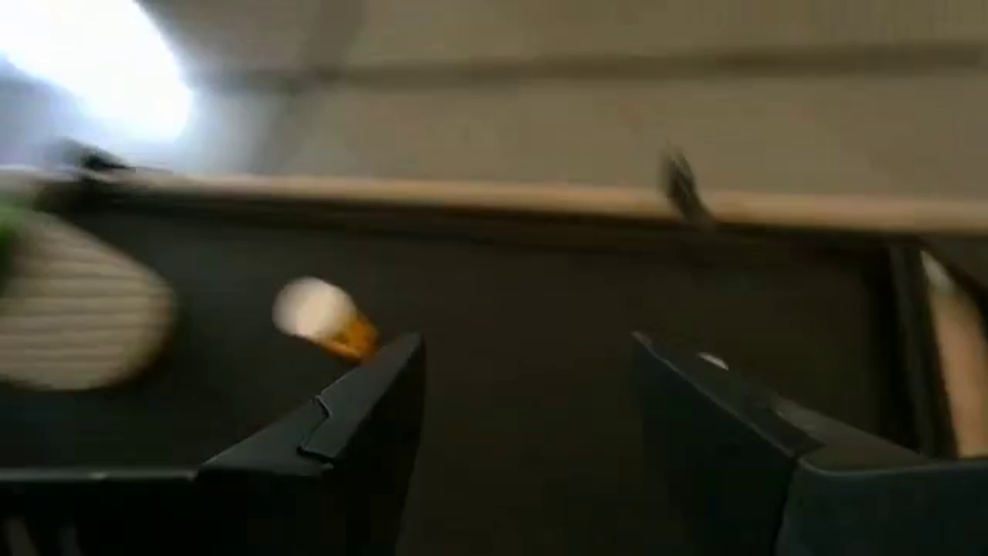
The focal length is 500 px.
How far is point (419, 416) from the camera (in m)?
0.10
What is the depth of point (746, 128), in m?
1.38
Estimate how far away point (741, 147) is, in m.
1.36
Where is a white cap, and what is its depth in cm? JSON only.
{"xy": [314, 306], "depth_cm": 36.9}
